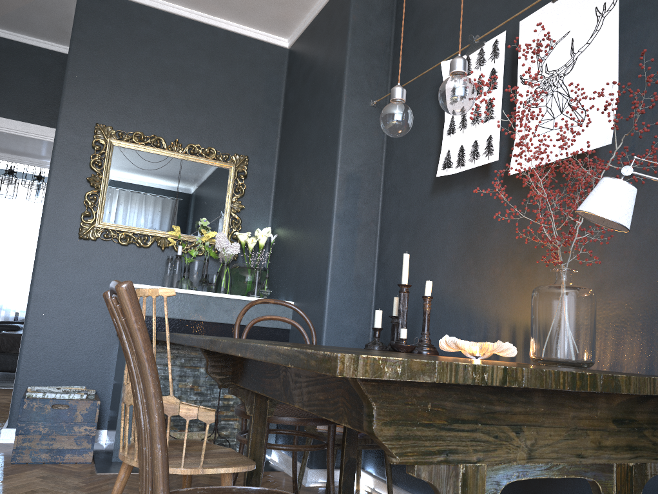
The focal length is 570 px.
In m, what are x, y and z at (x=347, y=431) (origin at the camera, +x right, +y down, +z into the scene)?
(0.07, 0.73, 2.24)

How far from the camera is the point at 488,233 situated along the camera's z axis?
2.43m

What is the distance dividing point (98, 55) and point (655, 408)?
3806 mm

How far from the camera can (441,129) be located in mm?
2881

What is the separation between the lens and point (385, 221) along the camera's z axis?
10.7 ft

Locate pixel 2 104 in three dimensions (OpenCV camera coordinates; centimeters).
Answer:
(-261, -114, 459)

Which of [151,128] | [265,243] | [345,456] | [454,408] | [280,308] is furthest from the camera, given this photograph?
[265,243]

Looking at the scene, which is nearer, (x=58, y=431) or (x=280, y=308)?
(x=58, y=431)

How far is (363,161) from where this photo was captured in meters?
3.32

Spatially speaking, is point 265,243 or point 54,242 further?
point 265,243

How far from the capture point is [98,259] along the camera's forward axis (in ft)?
12.1

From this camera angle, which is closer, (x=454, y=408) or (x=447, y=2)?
(x=454, y=408)

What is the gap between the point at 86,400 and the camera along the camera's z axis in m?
3.03

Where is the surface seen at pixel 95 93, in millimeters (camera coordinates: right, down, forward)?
(-1545, -1018, 3801)

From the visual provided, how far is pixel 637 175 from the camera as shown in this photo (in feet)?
4.03

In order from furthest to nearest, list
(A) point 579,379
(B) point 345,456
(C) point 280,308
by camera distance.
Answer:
1. (C) point 280,308
2. (B) point 345,456
3. (A) point 579,379

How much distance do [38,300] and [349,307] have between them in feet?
6.35

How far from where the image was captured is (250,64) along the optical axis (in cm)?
429

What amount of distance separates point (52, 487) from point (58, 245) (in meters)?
1.60

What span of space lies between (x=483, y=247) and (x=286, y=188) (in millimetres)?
1877

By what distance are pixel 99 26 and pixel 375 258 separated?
245 centimetres

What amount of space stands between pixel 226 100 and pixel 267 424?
2.72 metres

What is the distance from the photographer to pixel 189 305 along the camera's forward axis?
10.8ft
